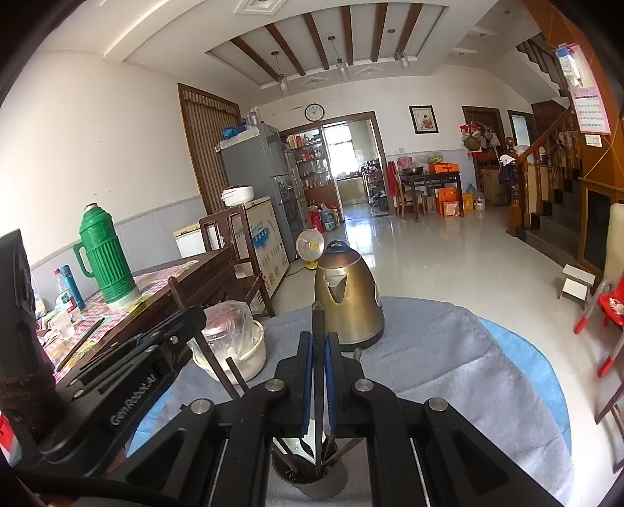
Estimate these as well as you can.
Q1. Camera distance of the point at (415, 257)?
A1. approximately 90.4 in

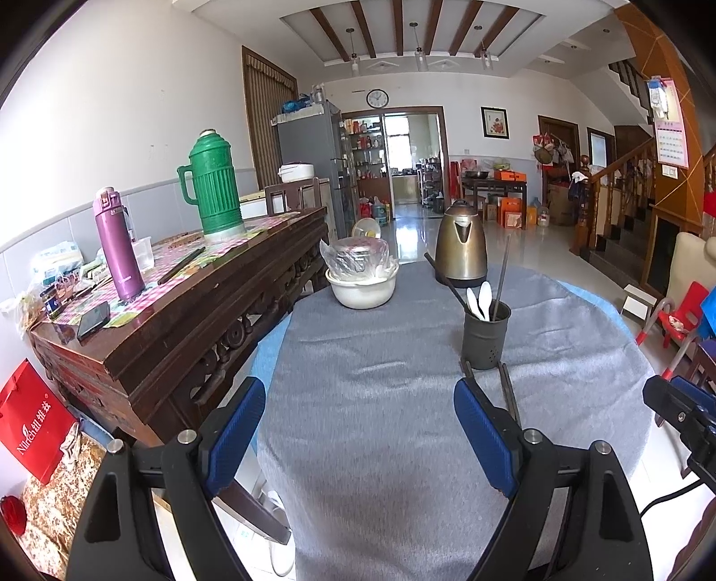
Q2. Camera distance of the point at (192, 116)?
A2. approximately 51.1 in

